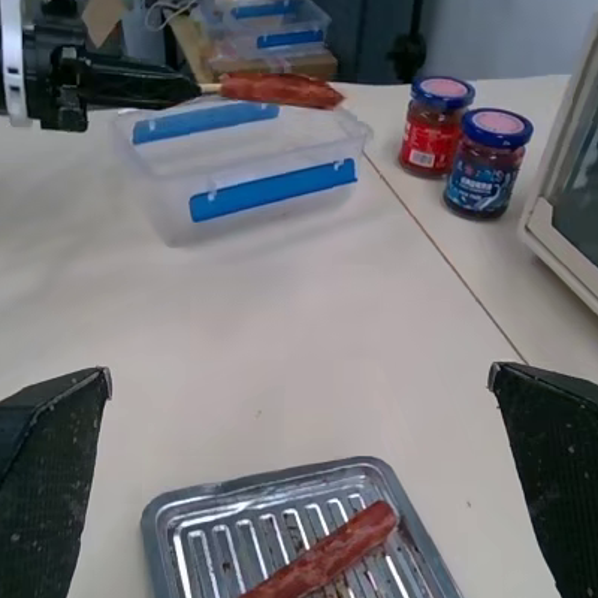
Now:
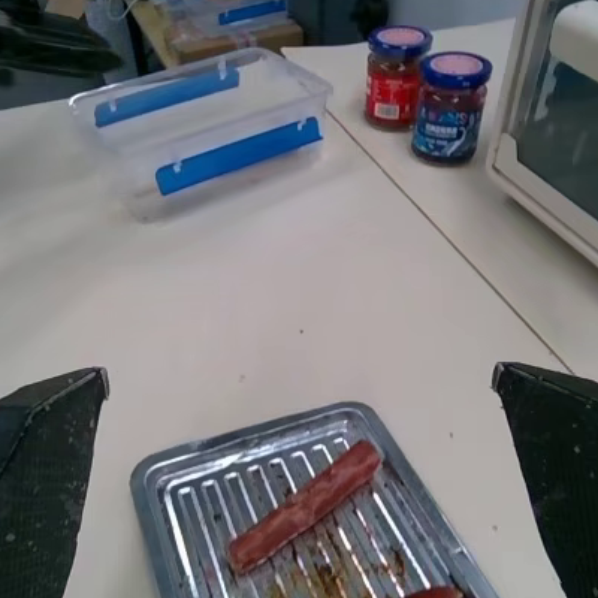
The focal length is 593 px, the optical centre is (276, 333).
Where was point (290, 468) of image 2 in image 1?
[304, 521]
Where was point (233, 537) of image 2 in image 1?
[242, 590]
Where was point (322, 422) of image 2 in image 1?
[338, 475]
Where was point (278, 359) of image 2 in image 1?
[298, 404]
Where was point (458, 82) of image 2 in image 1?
[498, 141]
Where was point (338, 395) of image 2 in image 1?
[356, 449]
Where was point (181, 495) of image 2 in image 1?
[191, 538]
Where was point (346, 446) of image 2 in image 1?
[361, 503]
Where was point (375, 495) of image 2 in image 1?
[388, 559]
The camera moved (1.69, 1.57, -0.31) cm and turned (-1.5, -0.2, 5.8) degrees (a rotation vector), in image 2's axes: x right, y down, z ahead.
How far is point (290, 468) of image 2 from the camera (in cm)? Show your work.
In image 1: (304, 521)
Lens distortion: small
Corrected for the turn = (304, 521) rotated by (1.5, 0.2, -5.8) degrees = (324, 500)
Shift in x = 324 - 290 = 34 px
Pixels from centre = 324 - 276 = 48 px
Depth = (focal length · move right - pixels from centre · move ahead) / shift = (593 · 1.69 - 48 · (-0.31)) / 34 = (1002.17 - (-14.88)) / 34 = 1017.05 / 34 = 29.9 cm
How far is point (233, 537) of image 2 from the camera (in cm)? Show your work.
In image 1: (242, 590)
Lens distortion: small
Corrected for the turn = (242, 590) rotated by (1.5, 0.2, -5.8) degrees = (270, 574)
Shift in x = 270 - 233 = 37 px
Pixels from centre = 270 - 276 = -6 px
Depth = (focal length · move right - pixels from centre · move ahead) / shift = (593 · 1.69 - (-6) · (-0.31)) / 37 = (1002.17 - 1.86) / 37 = 1000.31 / 37 = 27.0 cm
